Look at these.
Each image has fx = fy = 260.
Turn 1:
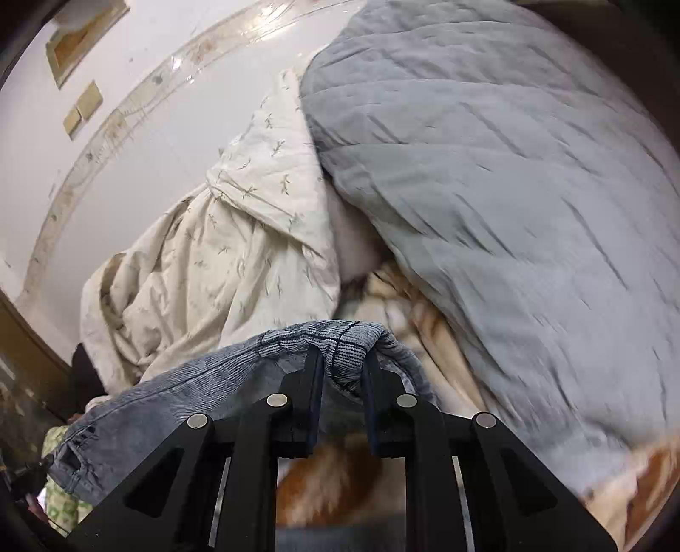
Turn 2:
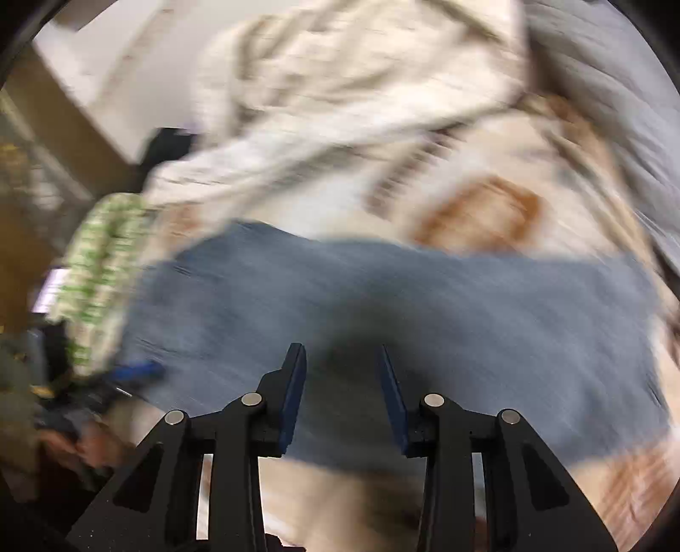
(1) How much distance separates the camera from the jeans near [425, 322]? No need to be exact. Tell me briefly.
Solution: Around 0.17 m.
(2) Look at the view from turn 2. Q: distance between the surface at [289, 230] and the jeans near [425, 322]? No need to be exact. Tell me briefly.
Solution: Roughly 0.18 m in a straight line.
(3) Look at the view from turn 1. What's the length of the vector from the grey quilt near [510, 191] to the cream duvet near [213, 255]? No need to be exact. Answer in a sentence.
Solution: My estimate is 0.38 m.
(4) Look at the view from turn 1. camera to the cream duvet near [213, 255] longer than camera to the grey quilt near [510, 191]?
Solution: Yes
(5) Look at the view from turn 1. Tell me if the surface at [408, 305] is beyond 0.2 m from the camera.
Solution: Yes
